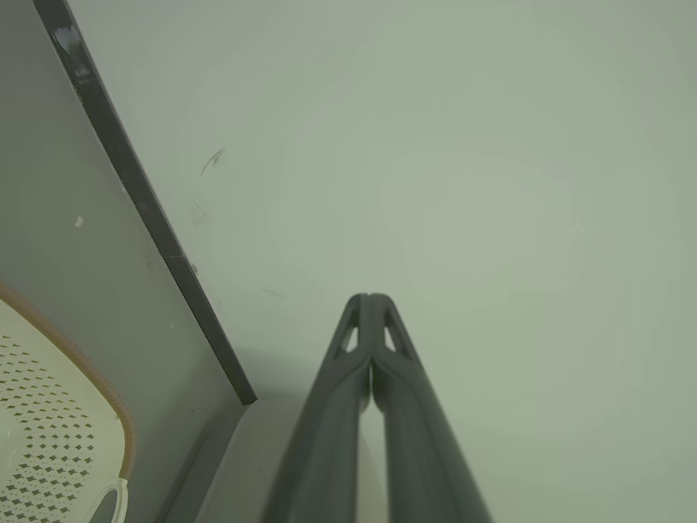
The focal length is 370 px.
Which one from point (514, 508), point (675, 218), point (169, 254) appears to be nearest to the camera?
point (675, 218)

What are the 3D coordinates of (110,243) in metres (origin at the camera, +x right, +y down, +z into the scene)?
(-0.353, -0.027, 0.555)

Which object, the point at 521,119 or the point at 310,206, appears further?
the point at 310,206

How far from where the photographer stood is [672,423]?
0.699 metres

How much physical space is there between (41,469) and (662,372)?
94.7 cm

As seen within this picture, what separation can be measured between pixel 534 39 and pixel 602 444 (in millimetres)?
853

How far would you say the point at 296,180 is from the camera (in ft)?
1.804

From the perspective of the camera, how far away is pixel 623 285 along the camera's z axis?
546 millimetres

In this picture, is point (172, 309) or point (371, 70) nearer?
point (371, 70)

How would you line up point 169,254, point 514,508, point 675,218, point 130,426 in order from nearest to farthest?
1. point 130,426
2. point 675,218
3. point 169,254
4. point 514,508

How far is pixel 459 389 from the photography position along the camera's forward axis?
2.463 feet

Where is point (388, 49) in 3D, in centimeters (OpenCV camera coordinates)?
(4.9, -26.0, 42.9)

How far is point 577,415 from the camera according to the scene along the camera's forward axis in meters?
0.734

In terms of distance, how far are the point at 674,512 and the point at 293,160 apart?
1.288 meters

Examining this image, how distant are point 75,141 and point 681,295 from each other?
3.072 ft

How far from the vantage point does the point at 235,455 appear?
617mm

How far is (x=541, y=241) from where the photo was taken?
0.536 m

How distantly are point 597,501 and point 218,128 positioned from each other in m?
1.255

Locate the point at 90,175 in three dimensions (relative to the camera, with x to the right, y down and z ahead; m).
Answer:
(-0.364, -0.122, 0.523)

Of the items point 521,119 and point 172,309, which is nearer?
point 521,119

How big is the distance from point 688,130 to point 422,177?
13.50 inches

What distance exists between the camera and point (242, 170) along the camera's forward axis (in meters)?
0.558

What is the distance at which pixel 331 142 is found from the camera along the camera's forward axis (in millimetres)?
507
